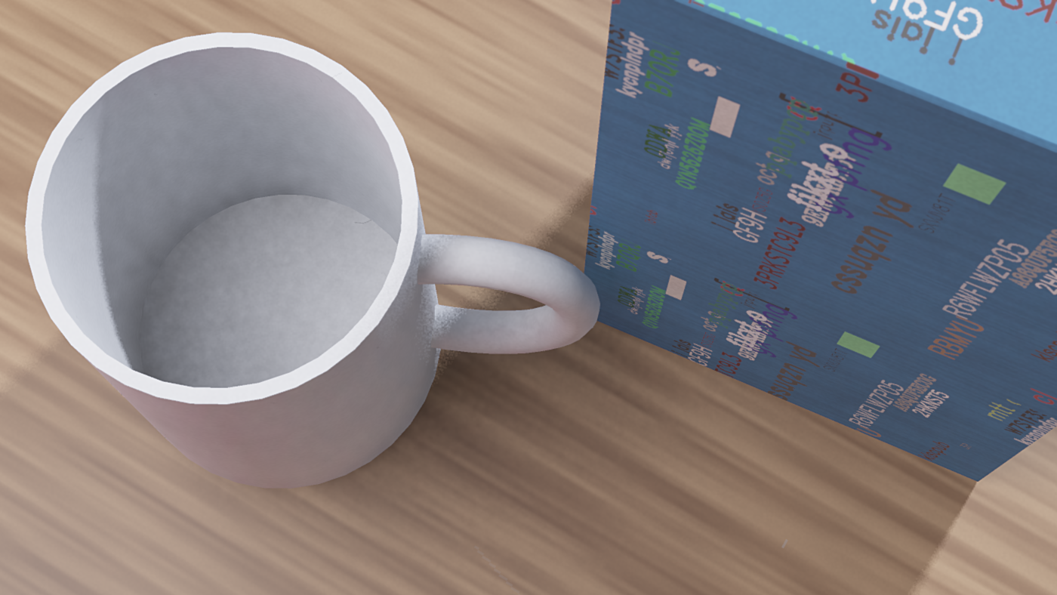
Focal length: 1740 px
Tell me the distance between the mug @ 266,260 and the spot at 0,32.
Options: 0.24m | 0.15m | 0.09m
0.09m
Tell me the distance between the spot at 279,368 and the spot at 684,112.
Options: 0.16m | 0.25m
0.16m
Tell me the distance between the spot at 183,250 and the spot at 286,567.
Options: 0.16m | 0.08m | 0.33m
0.08m
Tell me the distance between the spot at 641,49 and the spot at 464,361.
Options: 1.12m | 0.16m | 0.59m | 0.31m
0.16m
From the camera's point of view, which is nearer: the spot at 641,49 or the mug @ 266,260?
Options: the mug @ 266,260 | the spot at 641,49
the spot at 641,49
